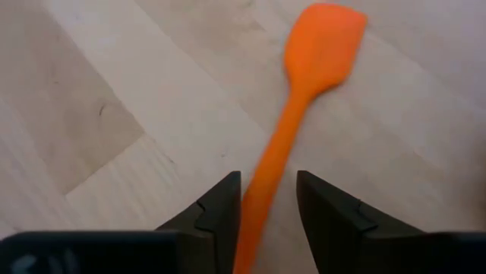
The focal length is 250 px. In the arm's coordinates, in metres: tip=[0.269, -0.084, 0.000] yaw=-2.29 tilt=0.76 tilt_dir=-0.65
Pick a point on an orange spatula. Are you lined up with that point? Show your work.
Orange spatula: pixel (326, 34)
Spot straight below the gripper: (267, 182)
Gap right in the image ≈ 0.037 m
Gap up in the image ≈ 0.081 m
Image right, in the arm's axes = (cos(yaw), sin(yaw)) = (cos(-2.29), sin(-2.29)) = (-0.659, -0.752)
Image up, in the arm's axes = (-sin(yaw), cos(yaw)) = (0.752, -0.659)
Move = gap right · image right + gap up · image up = 0.037 · (-0.659, -0.752) + 0.081 · (0.752, -0.659) = (0.037, -0.081) m
Target = tip + move = (0.269, -0.084) + (0.037, -0.081) = (0.306, -0.165) m
Distance to move = √(0.037² + (-0.081)²) = 0.089 m
Lined up (within 0.02 m)? 0.089 ≥ 0.02, so no
